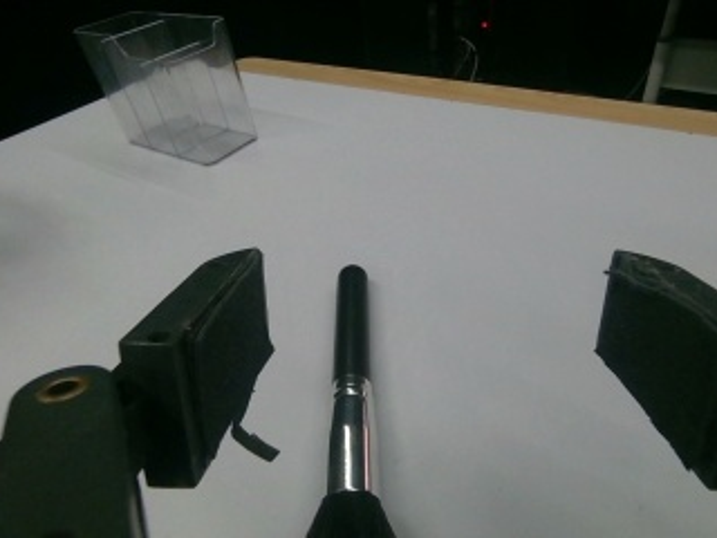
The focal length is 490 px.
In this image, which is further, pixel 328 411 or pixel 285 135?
pixel 285 135

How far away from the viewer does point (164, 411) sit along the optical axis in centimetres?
7.3

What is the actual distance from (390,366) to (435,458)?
50 millimetres

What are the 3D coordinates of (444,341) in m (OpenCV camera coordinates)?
(0.042, 0.035, 0.232)

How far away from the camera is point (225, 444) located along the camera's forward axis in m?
0.207

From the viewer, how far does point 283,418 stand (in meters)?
0.213

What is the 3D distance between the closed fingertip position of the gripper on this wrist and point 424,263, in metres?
0.169

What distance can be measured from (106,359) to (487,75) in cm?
189.7

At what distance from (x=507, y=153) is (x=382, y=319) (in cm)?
18.7

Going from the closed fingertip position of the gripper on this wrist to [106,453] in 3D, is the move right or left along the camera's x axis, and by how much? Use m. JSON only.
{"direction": "left", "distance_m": 0.046}

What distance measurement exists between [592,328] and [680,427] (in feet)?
0.517

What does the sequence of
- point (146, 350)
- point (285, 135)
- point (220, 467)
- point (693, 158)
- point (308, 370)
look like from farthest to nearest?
1. point (285, 135)
2. point (693, 158)
3. point (308, 370)
4. point (220, 467)
5. point (146, 350)

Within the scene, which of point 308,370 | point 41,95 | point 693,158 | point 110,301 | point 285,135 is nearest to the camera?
point 308,370

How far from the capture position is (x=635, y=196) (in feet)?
0.970

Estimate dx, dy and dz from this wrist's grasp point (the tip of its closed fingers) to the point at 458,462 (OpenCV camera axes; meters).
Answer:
(0.021, 0.066, 0.073)

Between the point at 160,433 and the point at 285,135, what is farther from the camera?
the point at 285,135

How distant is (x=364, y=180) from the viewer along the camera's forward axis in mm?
359

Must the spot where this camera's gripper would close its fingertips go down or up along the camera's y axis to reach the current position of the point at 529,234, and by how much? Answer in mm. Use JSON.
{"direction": "up", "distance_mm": 29}

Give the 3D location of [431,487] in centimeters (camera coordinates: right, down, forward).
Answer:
(2.7, 8.1, 17.9)

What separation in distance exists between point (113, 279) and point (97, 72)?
0.746 ft

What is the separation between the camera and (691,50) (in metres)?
1.294

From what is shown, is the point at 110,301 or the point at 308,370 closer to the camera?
the point at 308,370

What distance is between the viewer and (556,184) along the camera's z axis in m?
0.319

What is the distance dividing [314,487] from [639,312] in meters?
0.143

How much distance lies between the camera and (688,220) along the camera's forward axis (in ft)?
0.887

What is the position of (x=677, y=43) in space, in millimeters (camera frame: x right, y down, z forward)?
(905, -639, 1305)

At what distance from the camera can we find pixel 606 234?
273 millimetres
